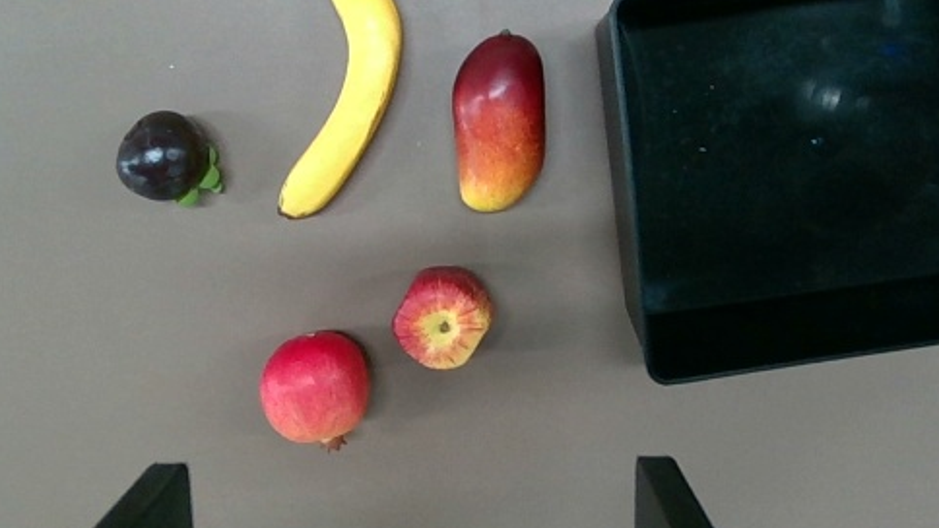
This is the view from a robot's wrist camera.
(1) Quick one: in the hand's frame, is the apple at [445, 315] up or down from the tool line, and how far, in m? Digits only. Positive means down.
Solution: 0.052
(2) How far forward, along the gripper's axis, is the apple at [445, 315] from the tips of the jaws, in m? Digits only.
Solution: 0.347
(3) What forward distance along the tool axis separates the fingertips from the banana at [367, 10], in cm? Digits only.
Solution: 35.9
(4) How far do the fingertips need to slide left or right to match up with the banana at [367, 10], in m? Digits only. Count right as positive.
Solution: -0.057
